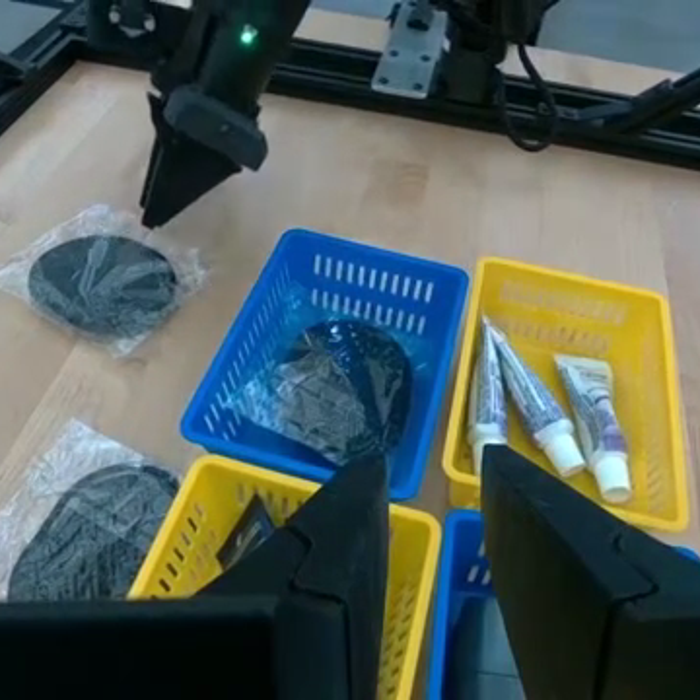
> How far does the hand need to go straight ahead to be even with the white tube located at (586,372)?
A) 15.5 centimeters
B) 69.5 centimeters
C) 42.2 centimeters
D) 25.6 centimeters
D) 25.6 centimeters
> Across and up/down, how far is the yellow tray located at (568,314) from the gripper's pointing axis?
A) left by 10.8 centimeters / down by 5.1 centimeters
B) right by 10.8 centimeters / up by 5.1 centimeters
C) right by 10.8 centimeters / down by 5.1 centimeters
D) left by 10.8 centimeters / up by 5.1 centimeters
C) right by 10.8 centimeters / down by 5.1 centimeters
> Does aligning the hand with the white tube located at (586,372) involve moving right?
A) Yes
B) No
A) Yes
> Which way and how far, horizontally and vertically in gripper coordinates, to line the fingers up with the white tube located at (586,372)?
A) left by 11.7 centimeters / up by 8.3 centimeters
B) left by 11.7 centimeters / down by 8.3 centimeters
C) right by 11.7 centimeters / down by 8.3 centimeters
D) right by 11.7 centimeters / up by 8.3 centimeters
C) right by 11.7 centimeters / down by 8.3 centimeters
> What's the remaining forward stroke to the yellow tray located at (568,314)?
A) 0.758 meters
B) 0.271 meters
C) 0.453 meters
B) 0.271 meters
